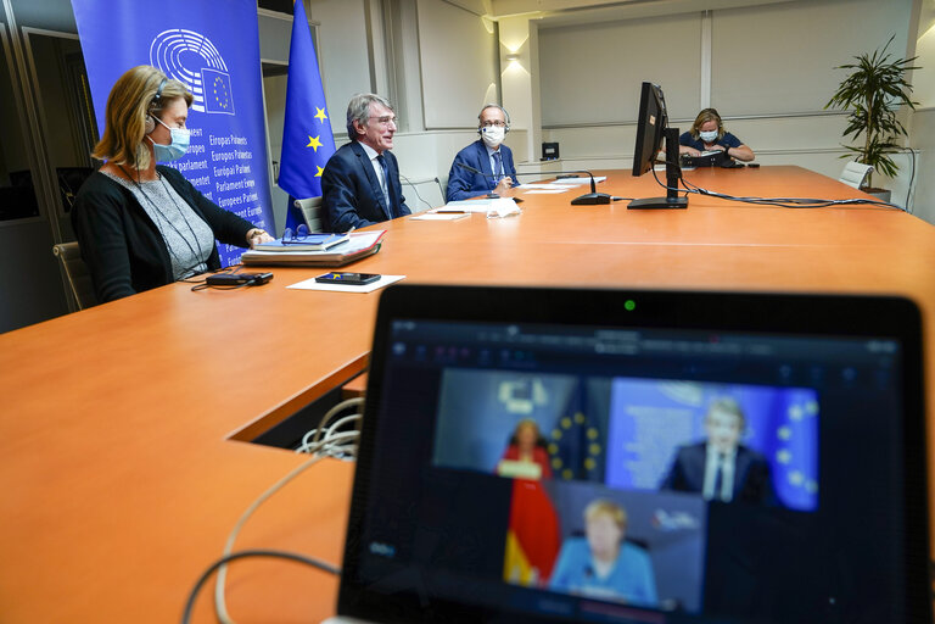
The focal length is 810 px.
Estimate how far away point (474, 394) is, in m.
1.018
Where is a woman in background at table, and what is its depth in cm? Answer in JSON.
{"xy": [147, 196], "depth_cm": 244.5}
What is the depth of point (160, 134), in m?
2.559
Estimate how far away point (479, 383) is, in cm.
101.9
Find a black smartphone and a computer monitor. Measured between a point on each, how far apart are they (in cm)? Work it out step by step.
Black smartphone: at (348, 278), depth ≈ 196.3 cm
Computer monitor: at (653, 146), depth ≈ 288.1 cm
Offset across the image ≈ 106.8 cm
Depth offset = 288.1 - 196.3 = 91.8 cm
Straight-line distance = √(offset across the image² + depth offset²) = √(106.8² + 91.8²) = 140.8 cm
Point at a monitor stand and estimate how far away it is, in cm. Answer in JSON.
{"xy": [670, 179], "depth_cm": 293.6}
